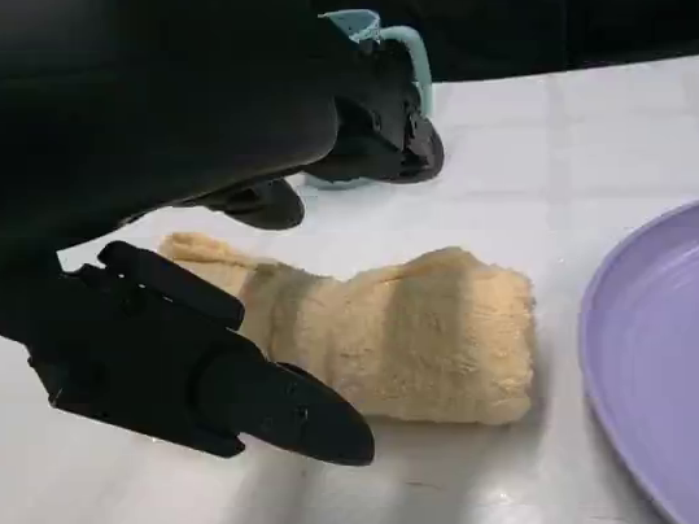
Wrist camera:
[request] Give a pixel on the towel, and its distance along the optical axis in cm.
[reply] (403, 335), 17.1 cm
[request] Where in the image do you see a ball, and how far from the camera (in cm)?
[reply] No ball in view, so I can't say.
[request] Looking at this photo, is the spot at pixel (484, 119) farther from the camera than the spot at pixel (429, 339)?
[reply] Yes
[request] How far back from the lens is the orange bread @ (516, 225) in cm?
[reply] No orange bread in view, so I can't say.
[request] What is the distance between the spot at pixel (470, 140) and the spot at pixel (226, 503), measured point to point in cm?
[reply] It comes to 26.2 cm.
